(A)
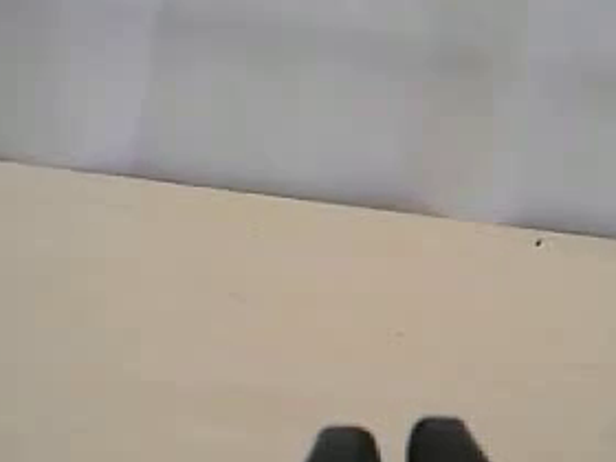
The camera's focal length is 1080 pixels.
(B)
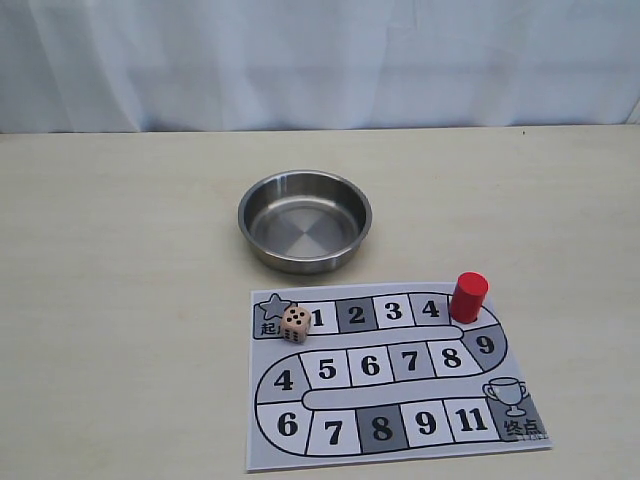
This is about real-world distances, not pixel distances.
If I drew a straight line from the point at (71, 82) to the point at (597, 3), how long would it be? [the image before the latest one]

Approximately 33.5 centimetres

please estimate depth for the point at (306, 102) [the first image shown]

Approximately 70.3 centimetres

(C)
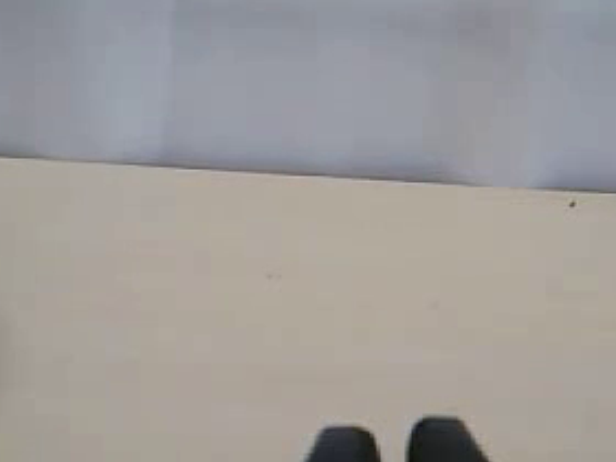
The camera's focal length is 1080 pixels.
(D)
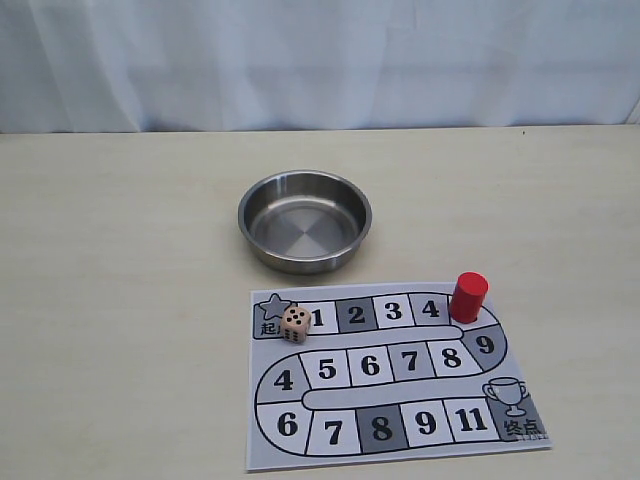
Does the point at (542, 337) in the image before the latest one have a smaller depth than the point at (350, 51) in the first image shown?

Yes

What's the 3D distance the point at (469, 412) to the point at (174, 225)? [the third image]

Approximately 24.1 centimetres

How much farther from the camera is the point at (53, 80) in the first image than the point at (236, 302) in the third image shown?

13.6 centimetres

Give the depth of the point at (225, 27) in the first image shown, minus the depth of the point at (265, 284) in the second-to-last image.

9.2 centimetres

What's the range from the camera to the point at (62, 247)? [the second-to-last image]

Approximately 62.3 centimetres

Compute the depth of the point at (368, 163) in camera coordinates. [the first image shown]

Approximately 72.0 centimetres

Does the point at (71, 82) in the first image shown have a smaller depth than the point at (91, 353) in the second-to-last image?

No

